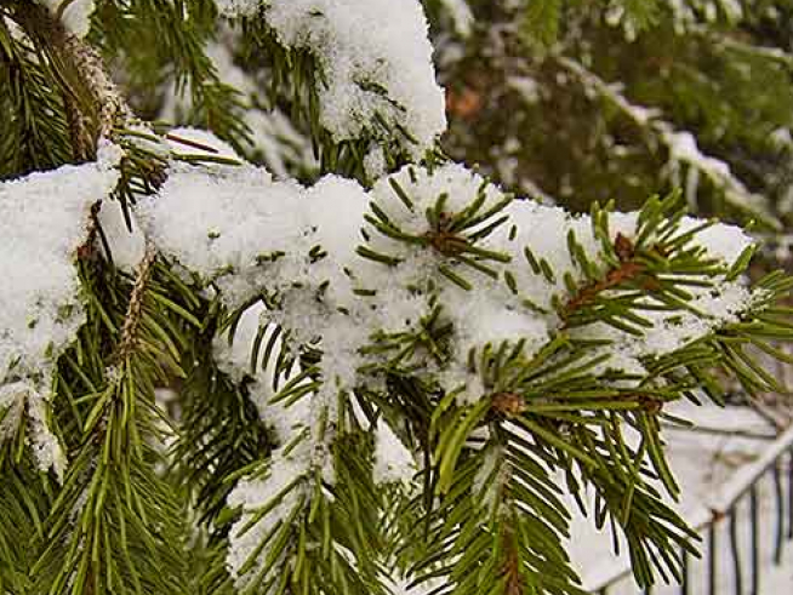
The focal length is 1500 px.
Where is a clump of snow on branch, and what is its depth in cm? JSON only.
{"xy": [395, 295], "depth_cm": 48.2}
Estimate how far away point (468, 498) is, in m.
0.474
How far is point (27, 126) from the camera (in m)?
0.682
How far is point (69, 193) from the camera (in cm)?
55.0
